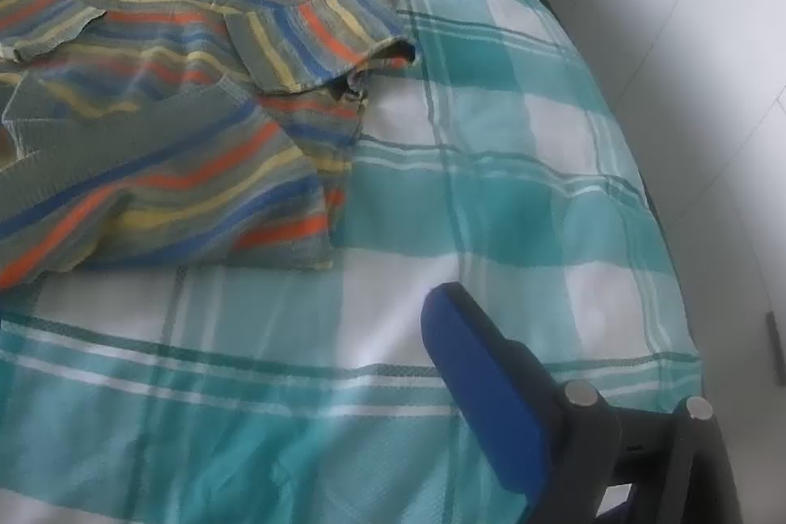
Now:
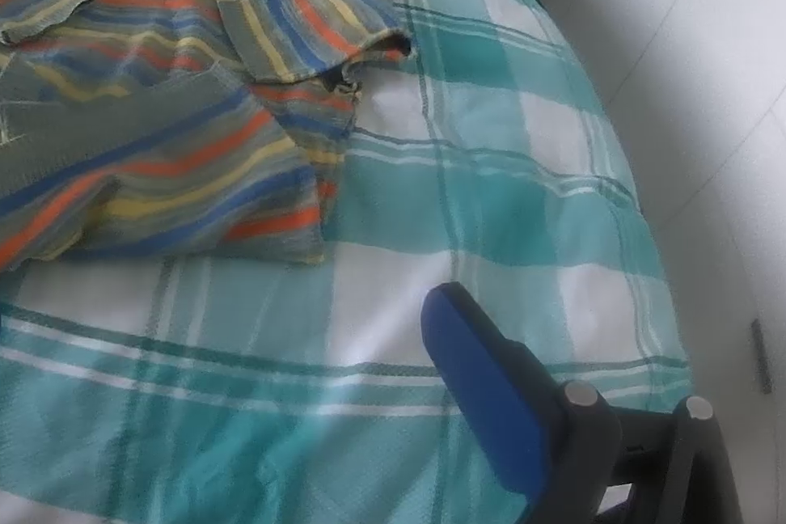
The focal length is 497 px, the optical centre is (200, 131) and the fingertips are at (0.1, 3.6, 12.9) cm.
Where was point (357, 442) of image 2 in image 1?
[366, 443]
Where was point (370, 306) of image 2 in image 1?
[378, 309]
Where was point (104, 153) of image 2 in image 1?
[117, 167]
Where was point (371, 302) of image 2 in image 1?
[379, 305]
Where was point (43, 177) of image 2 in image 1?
[58, 192]
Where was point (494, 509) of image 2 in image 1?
[502, 508]
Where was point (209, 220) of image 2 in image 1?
[219, 230]
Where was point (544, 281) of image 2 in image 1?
[551, 281]
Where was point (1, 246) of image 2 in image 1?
[18, 259]
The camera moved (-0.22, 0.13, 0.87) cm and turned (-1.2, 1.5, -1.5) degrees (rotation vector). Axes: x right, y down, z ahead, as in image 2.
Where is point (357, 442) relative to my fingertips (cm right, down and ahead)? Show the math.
Same point in image 1: (366, 443)
Lens distortion: too large to triangulate
Depth ≈ 20.5 cm
Right of the camera ≈ 7.9 cm
Down from the camera ≈ 15.6 cm
From the fingertips = (right, down, depth) - fingertips = (7.9, 15.6, 20.5) - (0.1, 3.6, 12.9) = (7.8, 12.0, 7.6) cm
If I closed now, would that point be between the fingertips? no
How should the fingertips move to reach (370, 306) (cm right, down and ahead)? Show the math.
Same point in image 1: (378, 309)
Lens distortion: too large to triangulate
Depth ≈ 24.8 cm
Right of the camera ≈ 9.3 cm
Down from the camera ≈ 9.5 cm
From the fingertips = (right, down, depth) - fingertips = (9.3, 9.5, 24.8) - (0.1, 3.6, 12.9) = (9.2, 5.9, 11.9) cm
If I closed now, would that point be between the fingertips? no
